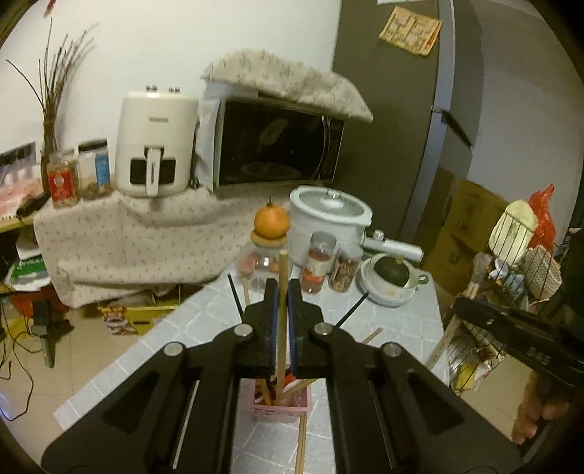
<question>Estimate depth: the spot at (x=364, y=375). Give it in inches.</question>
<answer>2.1 inches</answer>
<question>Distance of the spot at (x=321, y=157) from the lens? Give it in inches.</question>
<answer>28.8 inches</answer>
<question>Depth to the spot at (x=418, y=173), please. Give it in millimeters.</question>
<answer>695 millimeters</answer>
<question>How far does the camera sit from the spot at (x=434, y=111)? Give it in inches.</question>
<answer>22.7 inches</answer>
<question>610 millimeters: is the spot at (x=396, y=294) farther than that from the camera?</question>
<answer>no</answer>
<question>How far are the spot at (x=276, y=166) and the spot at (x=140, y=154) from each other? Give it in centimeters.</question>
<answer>39.0 centimeters</answer>
